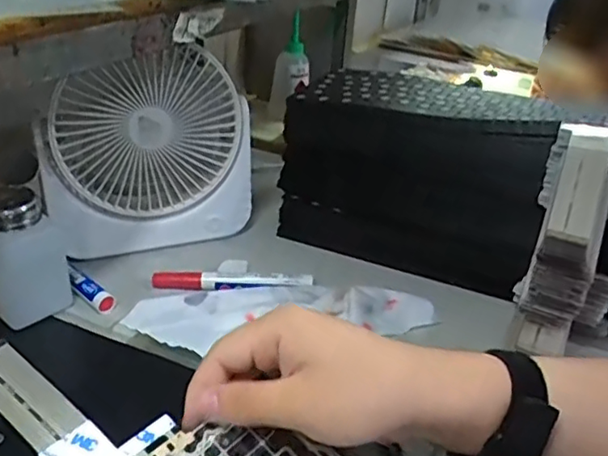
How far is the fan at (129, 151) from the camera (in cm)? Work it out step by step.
Opposite edges: (39, 168), (249, 133)
Actual span ~ 19.2 cm
Span in the image = sqrt((249 - 39)**2 + (168 - 133)**2) = 213 px
Focal length ~ 600 px
Depth = focal length * actual span / span in the image = 600 * 19.2 / 213 = 54.1 cm
